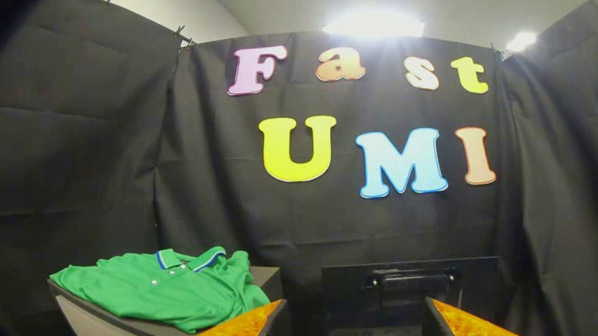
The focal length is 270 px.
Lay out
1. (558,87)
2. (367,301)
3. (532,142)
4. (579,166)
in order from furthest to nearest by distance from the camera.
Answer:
(532,142) → (558,87) → (579,166) → (367,301)

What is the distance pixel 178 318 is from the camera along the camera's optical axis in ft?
0.79

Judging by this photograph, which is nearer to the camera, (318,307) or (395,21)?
(318,307)

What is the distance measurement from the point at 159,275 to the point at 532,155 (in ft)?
4.50

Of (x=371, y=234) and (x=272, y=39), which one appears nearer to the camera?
(x=371, y=234)

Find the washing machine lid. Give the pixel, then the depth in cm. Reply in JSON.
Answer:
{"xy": [405, 294], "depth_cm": 42.7}

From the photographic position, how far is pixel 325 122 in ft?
3.85

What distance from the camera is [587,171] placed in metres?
0.56

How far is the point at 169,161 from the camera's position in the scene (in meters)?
1.13

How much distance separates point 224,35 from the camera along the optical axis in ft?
7.62

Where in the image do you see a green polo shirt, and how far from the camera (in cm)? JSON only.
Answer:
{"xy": [166, 289], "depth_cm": 32.4}

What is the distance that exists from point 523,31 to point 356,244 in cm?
317.5

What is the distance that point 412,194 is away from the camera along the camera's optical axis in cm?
100.8

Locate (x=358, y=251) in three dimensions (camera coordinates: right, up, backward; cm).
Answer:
(22.0, -37.5, -98.5)

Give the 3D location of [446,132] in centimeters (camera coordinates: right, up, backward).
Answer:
(63.6, 19.8, -106.2)

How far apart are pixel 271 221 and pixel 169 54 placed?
117.4 centimetres

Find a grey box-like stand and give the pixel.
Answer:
(107, 331)

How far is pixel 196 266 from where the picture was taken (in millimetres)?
444

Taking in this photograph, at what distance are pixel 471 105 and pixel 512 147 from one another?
0.31m

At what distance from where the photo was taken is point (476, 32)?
217.7cm
